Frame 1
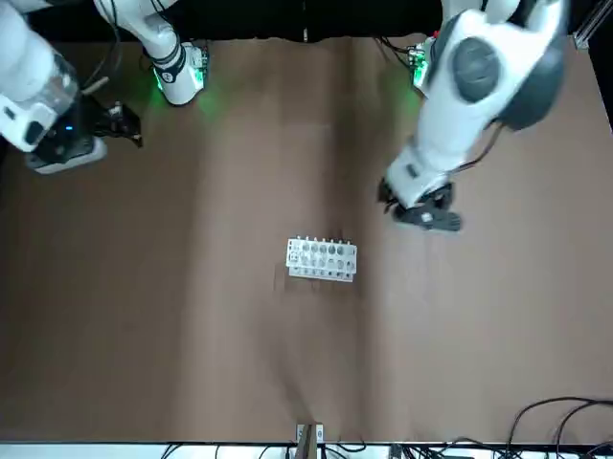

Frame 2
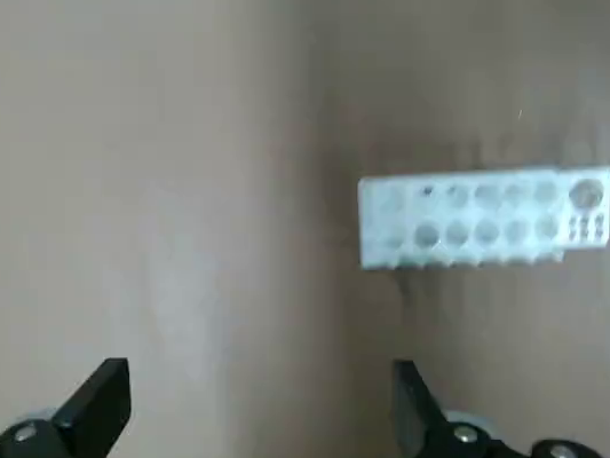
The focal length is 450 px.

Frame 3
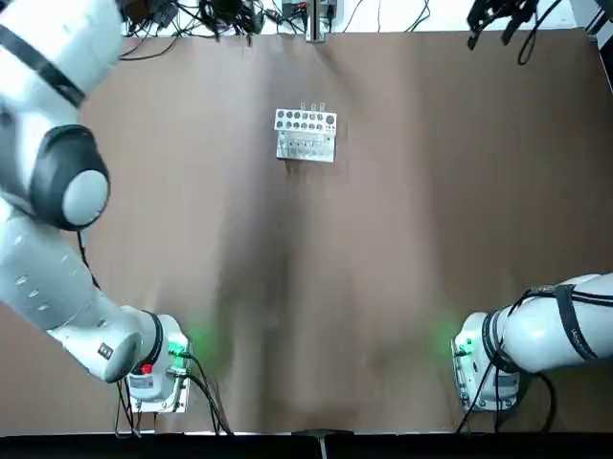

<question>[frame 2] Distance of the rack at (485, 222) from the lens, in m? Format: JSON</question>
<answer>{"result_m": 0.417}</answer>
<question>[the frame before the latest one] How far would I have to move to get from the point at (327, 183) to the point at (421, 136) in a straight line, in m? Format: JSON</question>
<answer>{"result_m": 0.116}</answer>
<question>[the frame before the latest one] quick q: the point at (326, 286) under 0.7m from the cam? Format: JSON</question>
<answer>{"result": true}</answer>
